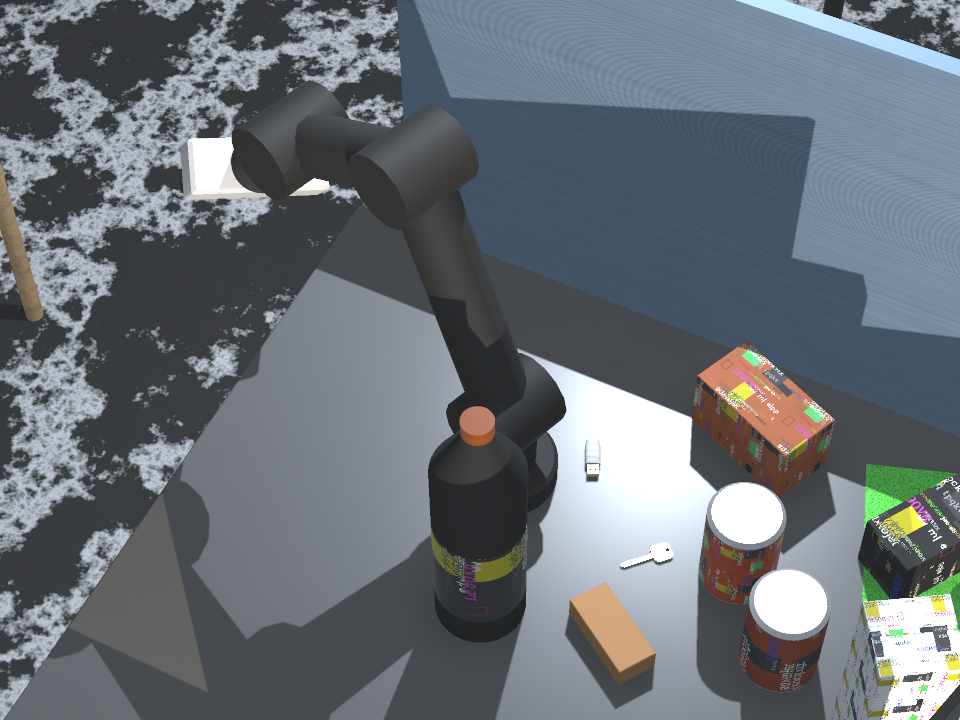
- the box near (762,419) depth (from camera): 2.1 metres.
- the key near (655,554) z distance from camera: 2.1 metres.
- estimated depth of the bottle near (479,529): 1.9 metres.
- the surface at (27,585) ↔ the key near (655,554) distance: 1.4 metres.
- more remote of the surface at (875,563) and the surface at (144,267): The surface at (144,267).
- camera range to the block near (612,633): 2.0 metres.
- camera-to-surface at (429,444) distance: 2.2 metres.
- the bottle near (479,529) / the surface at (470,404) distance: 0.2 metres.
